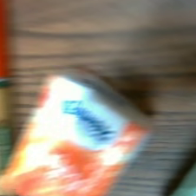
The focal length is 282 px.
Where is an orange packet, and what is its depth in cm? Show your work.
Location: (71, 158)
Edge pixels: (29, 120), (116, 179)
Span in pixels = sqrt((116 - 29)^2 + (179 - 120)^2) = 105 px
Actual span ≈ 5.2 cm
Depth = focal length * actual span / span in pixels = 282 * 5.2 / 105 = 14.0 cm
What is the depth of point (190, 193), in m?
0.129
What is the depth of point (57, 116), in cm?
13.6
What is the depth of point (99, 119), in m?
0.129
